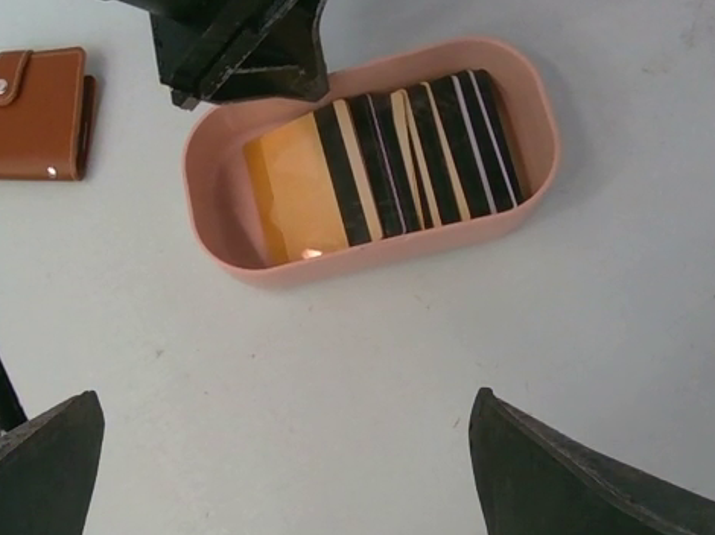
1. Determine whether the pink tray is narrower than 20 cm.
yes
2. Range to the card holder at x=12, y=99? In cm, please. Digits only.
40.3
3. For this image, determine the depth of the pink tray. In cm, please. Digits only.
37.4
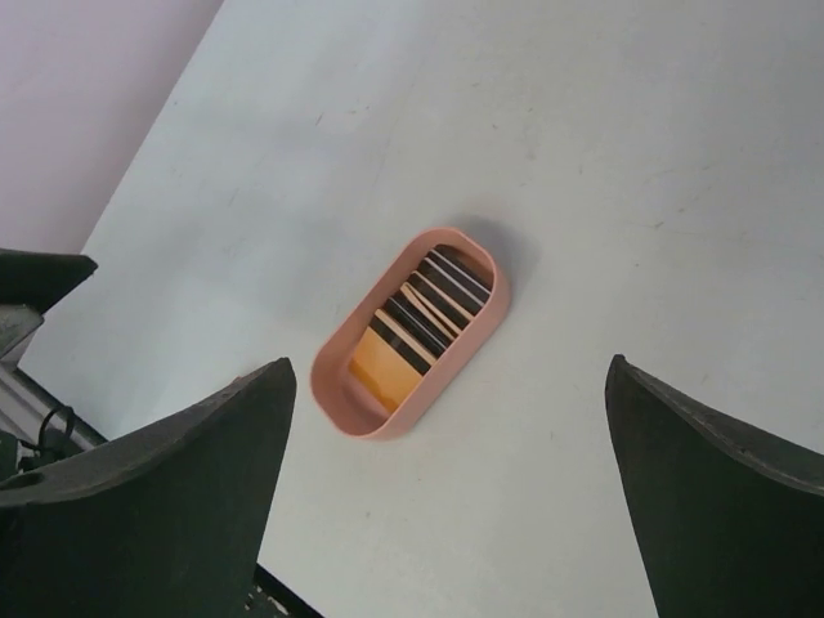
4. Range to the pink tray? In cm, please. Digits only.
47.8
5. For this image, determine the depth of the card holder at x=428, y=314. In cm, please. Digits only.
47.4
